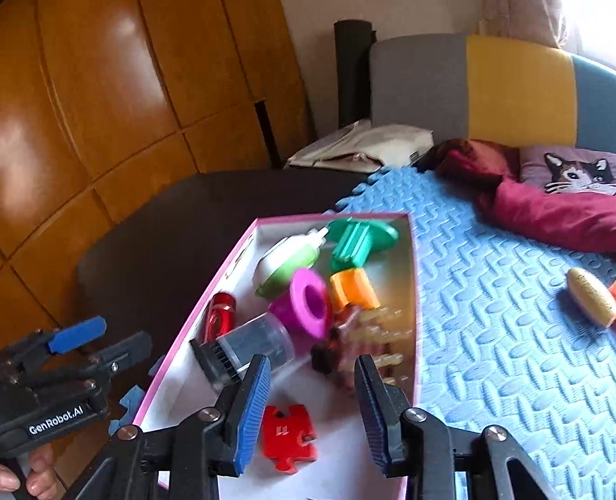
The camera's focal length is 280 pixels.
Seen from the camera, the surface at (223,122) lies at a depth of 40.8 inches.
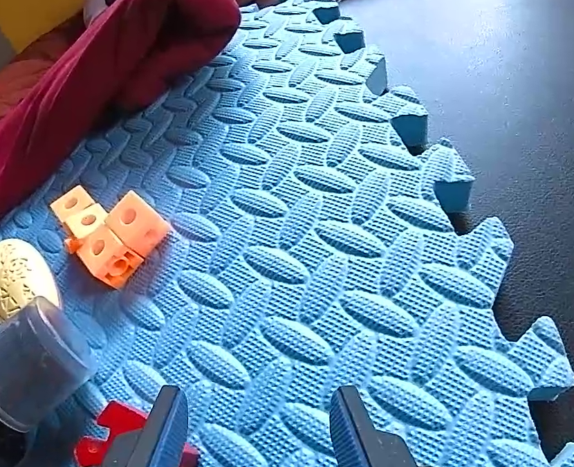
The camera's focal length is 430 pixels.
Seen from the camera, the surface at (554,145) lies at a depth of 6.8 inches.
